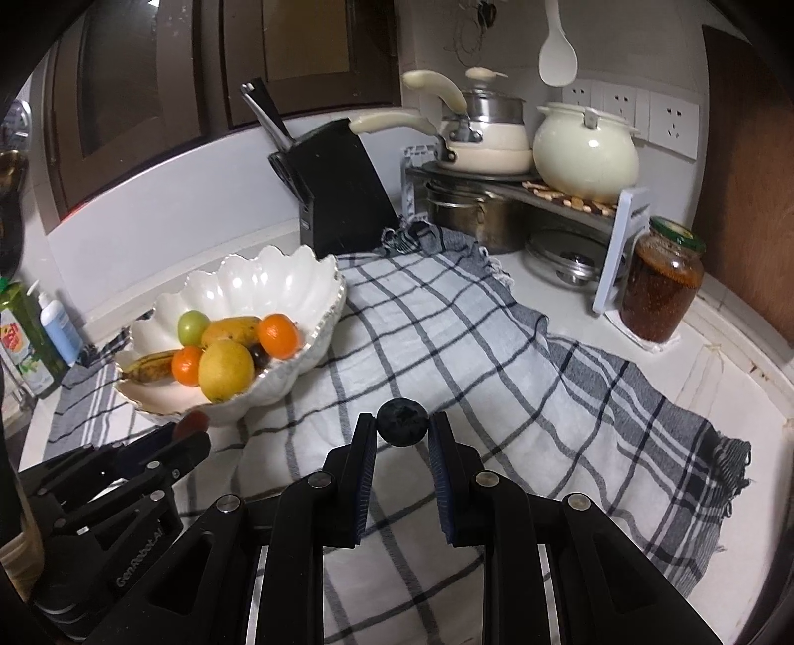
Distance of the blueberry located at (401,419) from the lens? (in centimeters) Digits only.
11.6

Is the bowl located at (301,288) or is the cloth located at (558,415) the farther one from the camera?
bowl

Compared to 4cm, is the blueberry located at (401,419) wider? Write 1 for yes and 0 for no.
0

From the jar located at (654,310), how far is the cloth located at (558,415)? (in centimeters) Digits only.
19.7

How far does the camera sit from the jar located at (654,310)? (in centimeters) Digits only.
27.1

